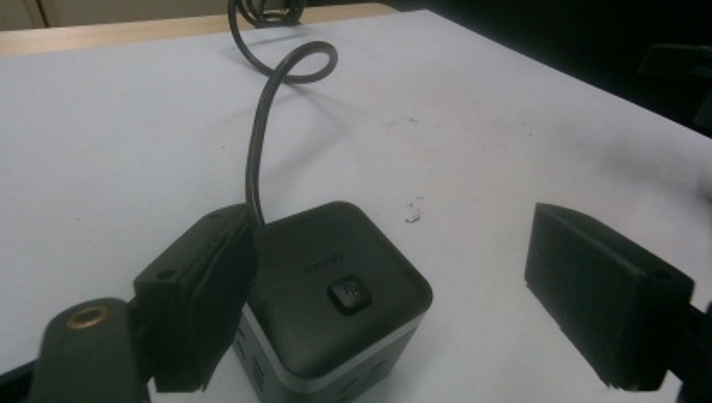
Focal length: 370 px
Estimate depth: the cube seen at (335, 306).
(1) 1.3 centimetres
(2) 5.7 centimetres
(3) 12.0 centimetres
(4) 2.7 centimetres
3
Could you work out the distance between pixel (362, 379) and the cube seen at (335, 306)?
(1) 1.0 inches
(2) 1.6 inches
2
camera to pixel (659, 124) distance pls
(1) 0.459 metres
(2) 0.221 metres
1
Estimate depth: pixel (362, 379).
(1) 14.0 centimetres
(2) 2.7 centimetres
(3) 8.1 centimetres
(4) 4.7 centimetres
1
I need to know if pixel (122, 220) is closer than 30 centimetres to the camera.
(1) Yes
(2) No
1
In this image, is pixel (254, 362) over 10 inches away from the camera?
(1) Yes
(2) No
2
